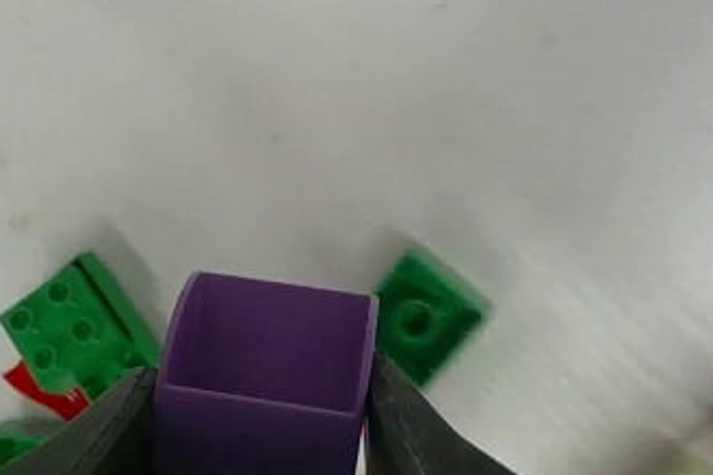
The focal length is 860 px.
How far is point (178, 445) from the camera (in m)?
0.13
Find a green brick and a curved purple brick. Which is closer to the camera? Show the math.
Green brick: pixel (432, 309), depth ≈ 25.8 cm
Curved purple brick: pixel (269, 361), depth ≈ 14.5 cm
Compare the depths: 14.5 < 25.8
Closer to the camera: curved purple brick
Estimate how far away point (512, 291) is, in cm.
27.0
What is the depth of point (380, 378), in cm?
13.3
